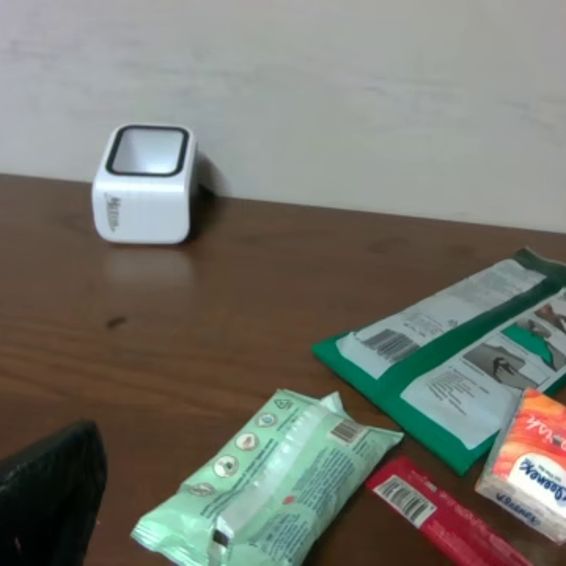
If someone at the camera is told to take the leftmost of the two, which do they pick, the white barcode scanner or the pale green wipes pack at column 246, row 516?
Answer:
The white barcode scanner.
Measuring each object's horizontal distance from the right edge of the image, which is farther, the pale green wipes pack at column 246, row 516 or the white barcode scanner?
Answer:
The white barcode scanner.
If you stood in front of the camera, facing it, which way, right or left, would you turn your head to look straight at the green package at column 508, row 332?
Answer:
Left.
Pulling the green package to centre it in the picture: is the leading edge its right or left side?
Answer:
Left.
